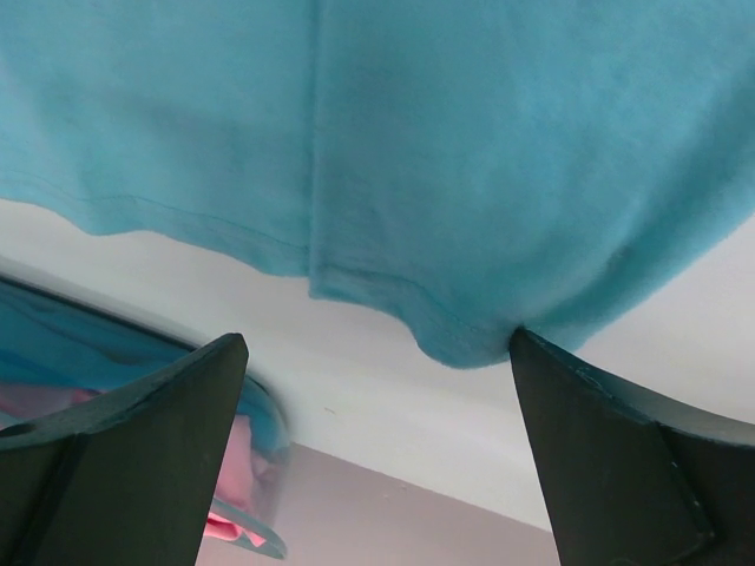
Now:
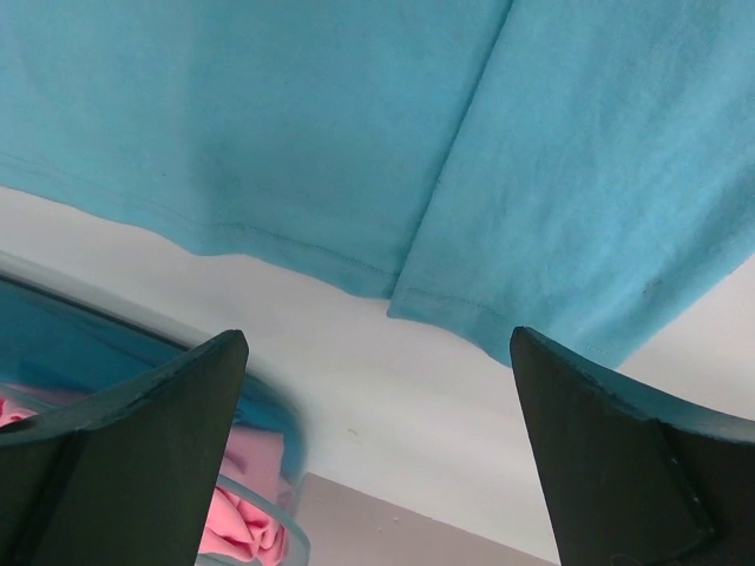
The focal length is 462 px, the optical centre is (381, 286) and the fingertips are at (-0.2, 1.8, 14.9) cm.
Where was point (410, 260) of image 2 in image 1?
[315, 231]
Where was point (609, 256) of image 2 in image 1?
[558, 216]
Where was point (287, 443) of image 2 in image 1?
[257, 425]
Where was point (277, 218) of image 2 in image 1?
[162, 186]
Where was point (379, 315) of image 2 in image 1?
[303, 295]
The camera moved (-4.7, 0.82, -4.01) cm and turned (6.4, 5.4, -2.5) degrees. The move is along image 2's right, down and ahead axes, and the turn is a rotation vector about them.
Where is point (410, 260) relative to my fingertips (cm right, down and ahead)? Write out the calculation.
Match in image 1: (315, 231)
Lens distortion: small
With the camera's turn undone = (315, 231) rotated by (-6.4, -5.4, 2.5) degrees = (272, 279)
Shift in x = 272 − 410 = -138 px
Pixels from centre = 272 − 381 = -109 px
Depth = (focal length × move right − pixels from centre × move ahead) / shift = (462 × (-4.7) − (-109) × (-4.01)) / (-138) = (-2171.4 − 437.09) / (-138) = -2608.49 / (-138) = 18.9 cm
Right of the camera = (x − centre x) × depth / focal length = (410 − 381) × 18.9 / 462 = 1.2 cm
Down from the camera = (y − centre y) × depth / focal length = (260 − 286) × 18.9 / 462 = -1.1 cm
From the fingertips = (right, down, depth) − fingertips = (1.2, -1.1, 18.9) − (-0.2, 1.8, 14.9) = (1.4, -2.9, 4.0) cm
Is that point where the fingertips would close? no
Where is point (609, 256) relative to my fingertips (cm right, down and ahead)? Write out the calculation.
Match in image 1: (558, 216)
Lens distortion: small
With the camera's turn undone = (558, 216) rotated by (-6.4, -5.4, 2.5) degrees = (510, 276)
Shift in x = 510 − 609 = -99 px
Pixels from centre = 510 − 381 = 129 px
Depth = (focal length × move right − pixels from centre × move ahead) / shift = (462 × (-4.7) − 129 × (-4.01)) / (-99) = (-2171.4 − (-517.29)) / (-99) = -1654.11 / (-99) = 16.7 cm
Right of the camera = (x − centre x) × depth / focal length = (609 − 381) × 16.7 / 462 = 8.2 cm
Down from the camera = (y − centre y) × depth / focal length = (256 − 286) × 16.7 / 462 = -1.1 cm
From the fingertips = (right, down, depth) − fingertips = (8.2, -1.1, 16.7) − (-0.2, 1.8, 14.9) = (8.4, -2.9, 1.8) cm
Is that point where the fingertips would close? no
